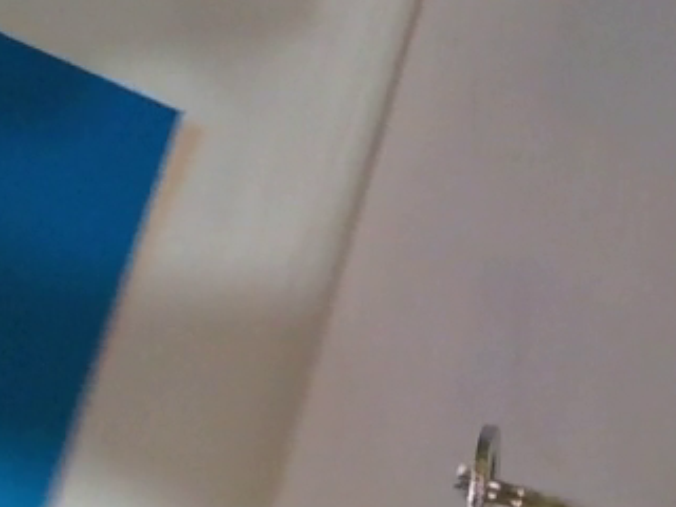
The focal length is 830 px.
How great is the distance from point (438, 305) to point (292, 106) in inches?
8.64

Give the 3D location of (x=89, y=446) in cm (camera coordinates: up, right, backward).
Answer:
(-12.2, -15.4, -53.9)

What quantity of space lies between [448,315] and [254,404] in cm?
19.9

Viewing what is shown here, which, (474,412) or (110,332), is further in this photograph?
(110,332)

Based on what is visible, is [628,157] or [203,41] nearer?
[628,157]

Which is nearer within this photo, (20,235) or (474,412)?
(474,412)

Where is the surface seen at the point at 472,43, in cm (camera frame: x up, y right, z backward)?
(12.9, 8.3, -51.9)

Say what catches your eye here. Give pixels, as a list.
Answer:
- thin silver ring [478,478]

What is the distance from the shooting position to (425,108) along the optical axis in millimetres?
549

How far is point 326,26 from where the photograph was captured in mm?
613

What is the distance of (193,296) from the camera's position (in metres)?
0.57

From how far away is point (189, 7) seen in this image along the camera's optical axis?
580 millimetres

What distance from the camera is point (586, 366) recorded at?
0.32 m

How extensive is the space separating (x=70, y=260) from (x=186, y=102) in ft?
0.41

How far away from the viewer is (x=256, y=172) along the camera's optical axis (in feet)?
1.93

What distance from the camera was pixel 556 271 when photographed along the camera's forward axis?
0.36 metres

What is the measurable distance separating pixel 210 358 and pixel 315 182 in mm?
142

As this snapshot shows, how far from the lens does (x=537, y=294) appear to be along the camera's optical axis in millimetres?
363
